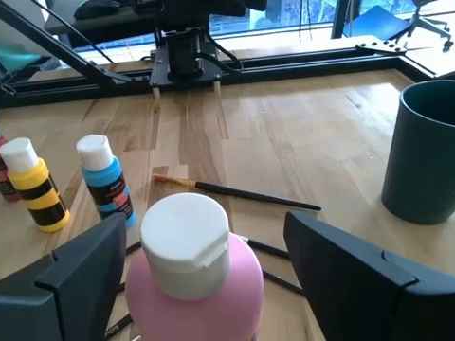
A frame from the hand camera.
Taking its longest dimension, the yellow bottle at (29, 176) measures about 100mm.
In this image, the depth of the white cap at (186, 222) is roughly 92mm.
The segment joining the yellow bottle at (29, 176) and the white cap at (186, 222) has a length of 229mm.
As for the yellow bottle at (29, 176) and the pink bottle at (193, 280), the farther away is the yellow bottle.
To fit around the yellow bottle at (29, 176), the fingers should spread 31mm.
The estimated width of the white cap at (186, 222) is 24mm.
